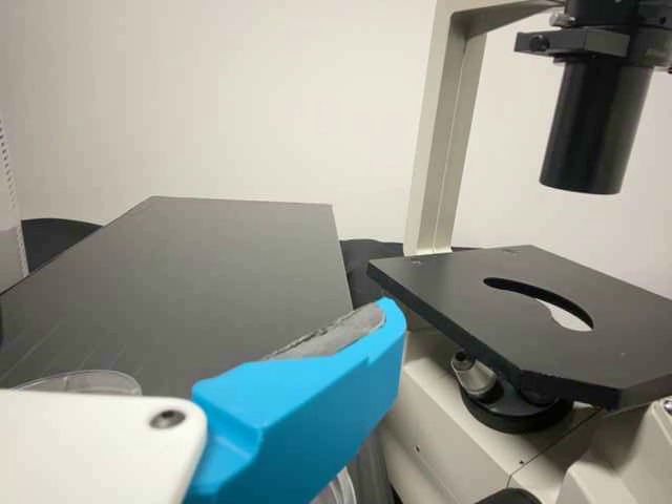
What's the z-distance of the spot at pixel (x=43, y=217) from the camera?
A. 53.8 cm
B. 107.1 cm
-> B.
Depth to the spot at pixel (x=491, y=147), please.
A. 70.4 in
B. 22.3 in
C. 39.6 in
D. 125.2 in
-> C.
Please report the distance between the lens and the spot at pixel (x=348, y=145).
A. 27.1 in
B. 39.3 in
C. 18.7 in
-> B.
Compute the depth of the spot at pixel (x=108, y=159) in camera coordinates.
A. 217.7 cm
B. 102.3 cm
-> B.
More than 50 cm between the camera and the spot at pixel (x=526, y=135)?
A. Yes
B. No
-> A.
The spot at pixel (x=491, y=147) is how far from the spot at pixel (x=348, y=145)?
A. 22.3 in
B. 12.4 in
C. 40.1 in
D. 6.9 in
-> B.
